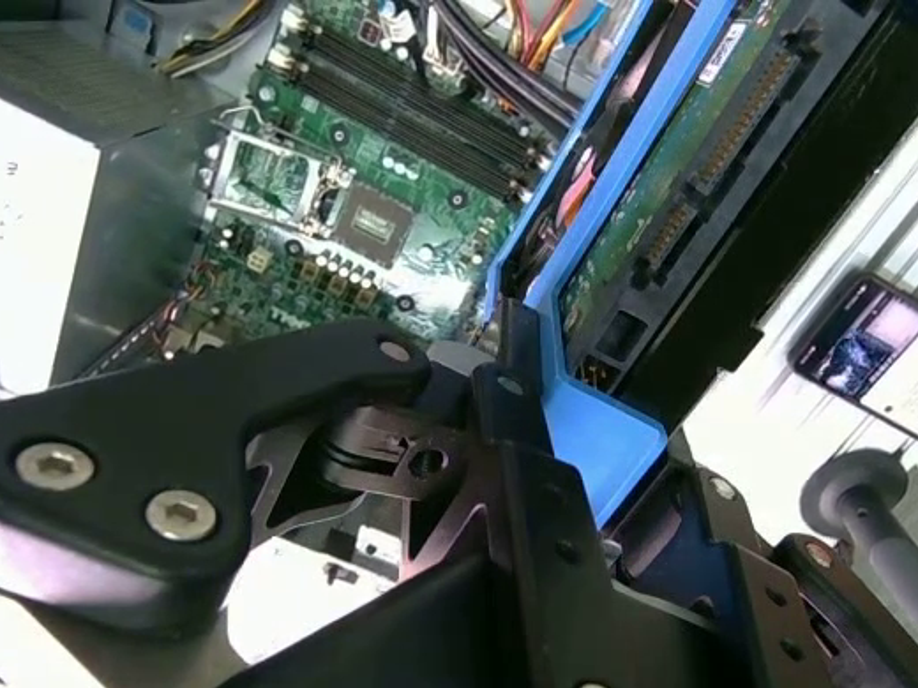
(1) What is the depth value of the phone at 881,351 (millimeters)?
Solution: Estimated at 466 mm.
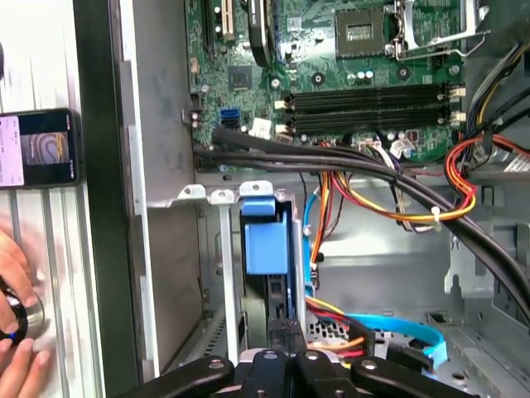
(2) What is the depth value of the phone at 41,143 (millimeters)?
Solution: Estimated at 335 mm.
